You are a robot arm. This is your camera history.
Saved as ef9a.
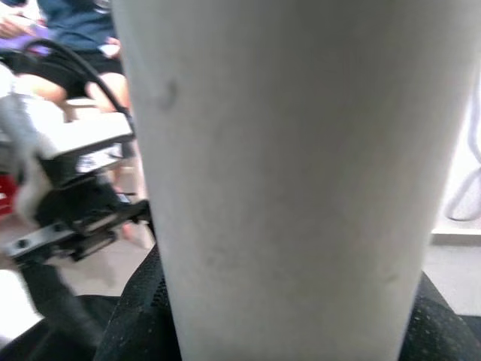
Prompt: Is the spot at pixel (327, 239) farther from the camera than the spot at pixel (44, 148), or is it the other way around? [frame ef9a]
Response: the spot at pixel (44, 148)

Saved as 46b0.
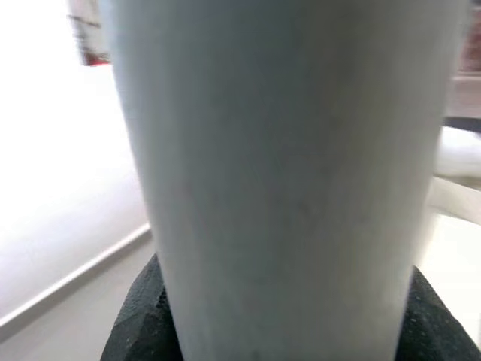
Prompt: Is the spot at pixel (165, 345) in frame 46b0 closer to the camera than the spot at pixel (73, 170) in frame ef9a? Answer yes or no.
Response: yes

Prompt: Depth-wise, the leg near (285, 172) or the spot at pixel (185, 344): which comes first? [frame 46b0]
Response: the leg near (285, 172)

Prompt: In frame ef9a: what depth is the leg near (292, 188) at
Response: 2 inches

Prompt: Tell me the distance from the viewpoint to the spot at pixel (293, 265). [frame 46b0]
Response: 2 inches

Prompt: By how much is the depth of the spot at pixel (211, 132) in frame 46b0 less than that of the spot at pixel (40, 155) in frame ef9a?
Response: 5 inches

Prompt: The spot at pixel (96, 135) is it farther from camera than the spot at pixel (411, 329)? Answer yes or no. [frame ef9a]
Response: yes

